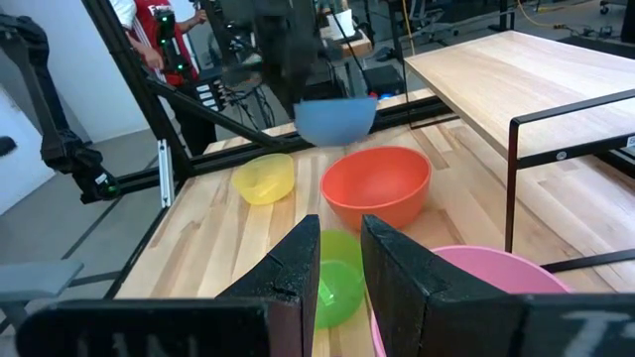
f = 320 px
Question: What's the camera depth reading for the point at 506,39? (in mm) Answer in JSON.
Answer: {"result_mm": 538}

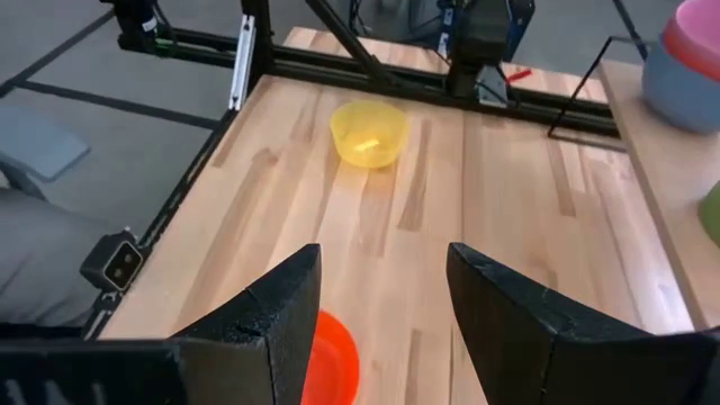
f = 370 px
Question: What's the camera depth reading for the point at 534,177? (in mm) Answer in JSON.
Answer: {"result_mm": 564}

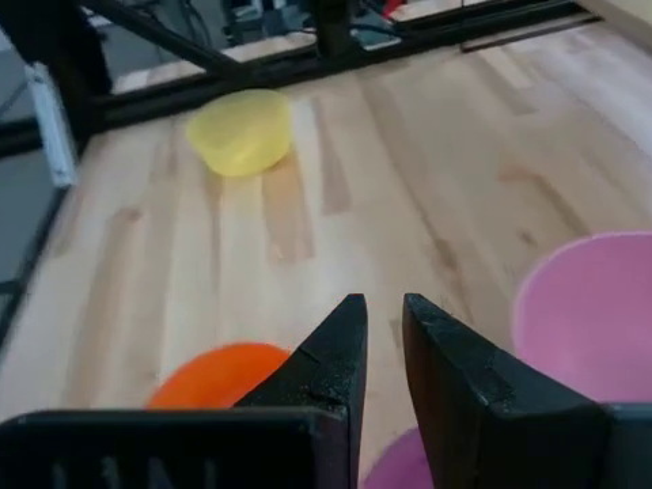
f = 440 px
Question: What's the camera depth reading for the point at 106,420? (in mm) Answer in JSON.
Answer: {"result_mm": 35}

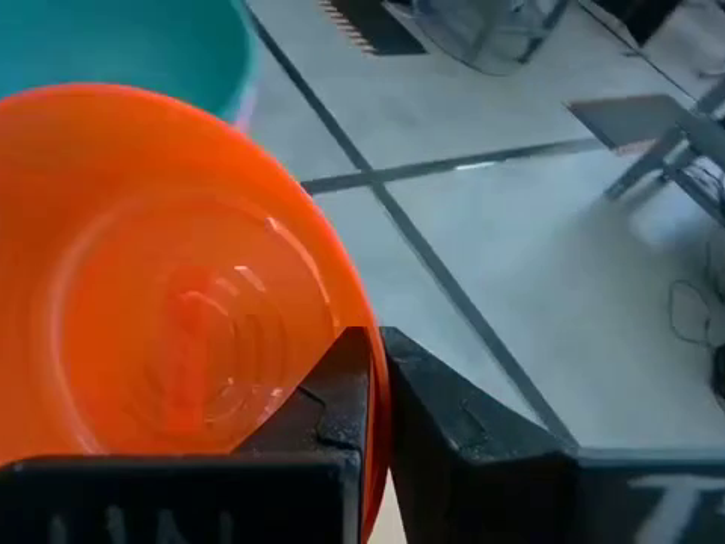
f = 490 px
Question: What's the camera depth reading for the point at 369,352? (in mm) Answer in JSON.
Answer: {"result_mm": 92}

